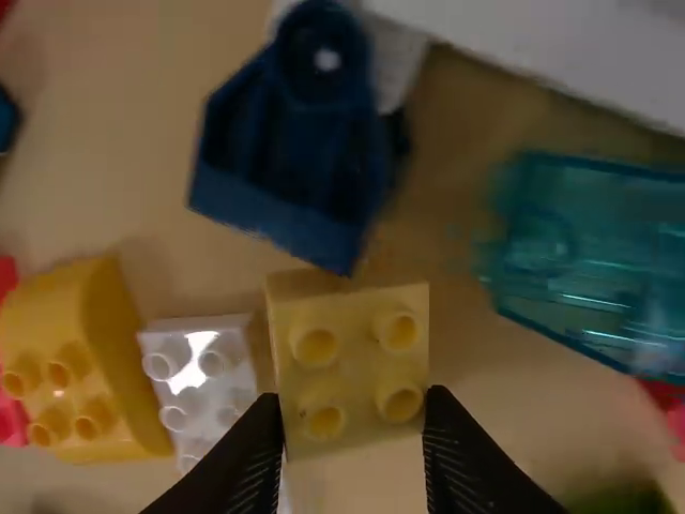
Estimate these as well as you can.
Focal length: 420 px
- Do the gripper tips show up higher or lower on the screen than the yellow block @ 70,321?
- lower
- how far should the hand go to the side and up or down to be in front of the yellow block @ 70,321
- left by 7.4 cm and up by 1.1 cm
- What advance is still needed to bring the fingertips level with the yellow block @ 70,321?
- 2.0 cm
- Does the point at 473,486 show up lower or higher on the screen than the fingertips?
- lower
